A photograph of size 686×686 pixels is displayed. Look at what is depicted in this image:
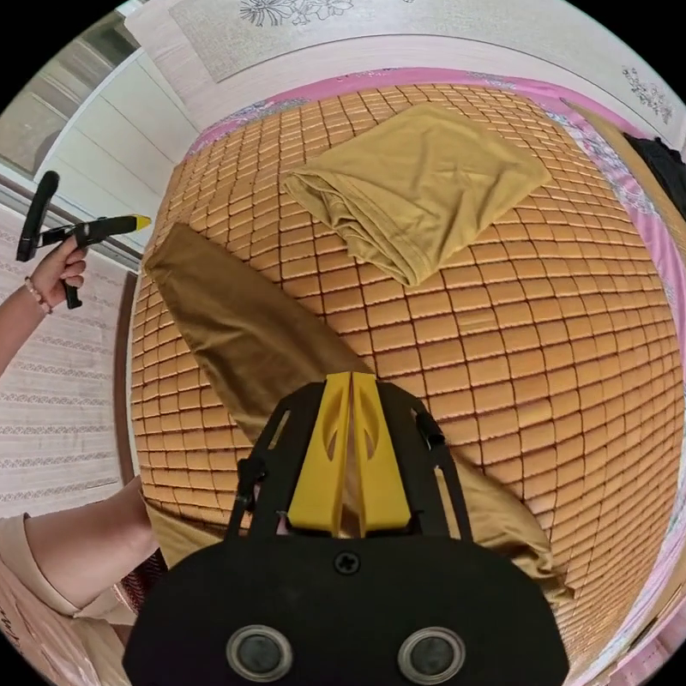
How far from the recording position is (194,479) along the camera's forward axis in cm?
23.1

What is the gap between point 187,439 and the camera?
0.245 metres

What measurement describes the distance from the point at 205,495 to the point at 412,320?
30.9 centimetres

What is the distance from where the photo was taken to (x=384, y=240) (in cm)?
23.2

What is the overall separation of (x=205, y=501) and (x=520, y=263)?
0.454m

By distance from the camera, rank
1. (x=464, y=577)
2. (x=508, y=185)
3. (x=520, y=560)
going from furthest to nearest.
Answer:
1. (x=508, y=185)
2. (x=520, y=560)
3. (x=464, y=577)

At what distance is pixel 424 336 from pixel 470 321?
0.048 metres

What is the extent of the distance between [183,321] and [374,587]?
342 millimetres

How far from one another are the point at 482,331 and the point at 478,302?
0.096ft

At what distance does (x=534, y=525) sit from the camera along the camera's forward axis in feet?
0.477

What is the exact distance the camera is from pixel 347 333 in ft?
0.770

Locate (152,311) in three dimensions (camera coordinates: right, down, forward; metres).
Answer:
(-0.295, -0.058, 0.306)

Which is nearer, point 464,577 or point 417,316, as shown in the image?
point 464,577

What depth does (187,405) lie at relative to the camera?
25.4 cm

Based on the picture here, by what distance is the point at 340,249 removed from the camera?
25.8 cm

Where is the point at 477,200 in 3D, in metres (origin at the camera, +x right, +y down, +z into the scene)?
(0.149, -0.167, 0.225)

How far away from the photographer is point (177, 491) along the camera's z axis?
0.233m

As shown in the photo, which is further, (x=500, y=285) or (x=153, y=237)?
(x=153, y=237)

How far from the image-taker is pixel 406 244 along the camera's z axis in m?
0.224

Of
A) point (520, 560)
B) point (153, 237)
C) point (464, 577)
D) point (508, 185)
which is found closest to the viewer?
point (464, 577)

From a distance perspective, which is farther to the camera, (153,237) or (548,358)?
(153,237)

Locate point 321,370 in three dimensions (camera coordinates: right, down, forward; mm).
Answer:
(-20, 26, 224)

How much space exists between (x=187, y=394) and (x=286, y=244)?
0.714 feet
